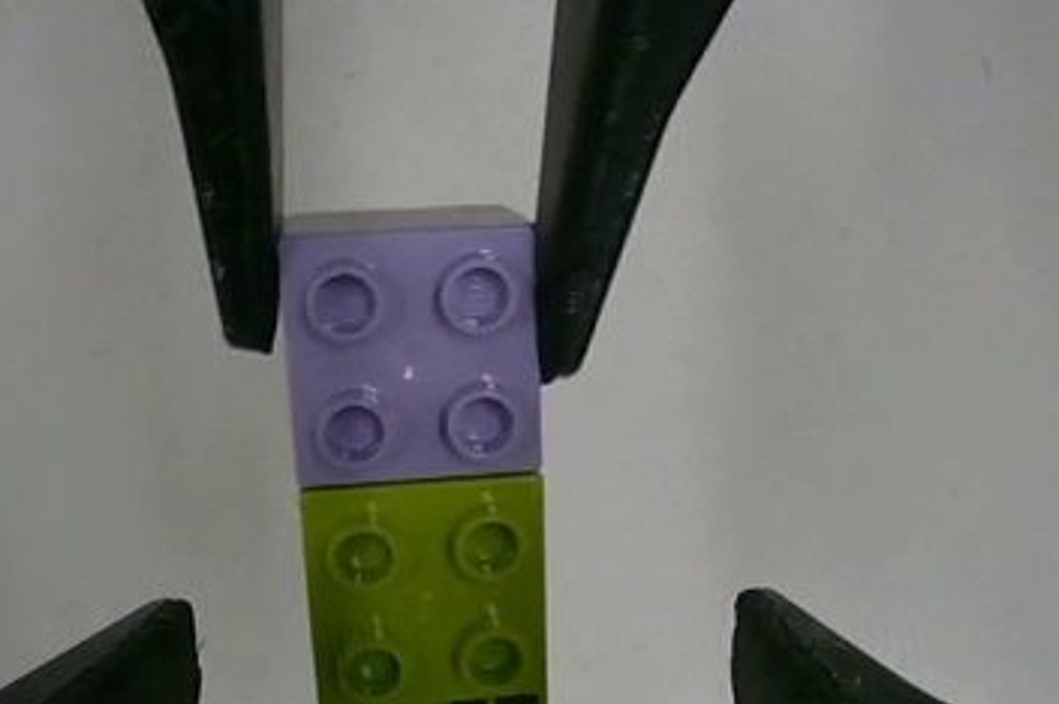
If pixel rows were numbered from the bottom of the photo upward, which of the purple brick at (410, 323) or the green lego brick at (428, 567) would sit on a higher-numbered row?
The purple brick

After rotating the image 180 degrees, would the purple brick at (410, 323) be shown lower than the green lego brick at (428, 567)?
Yes

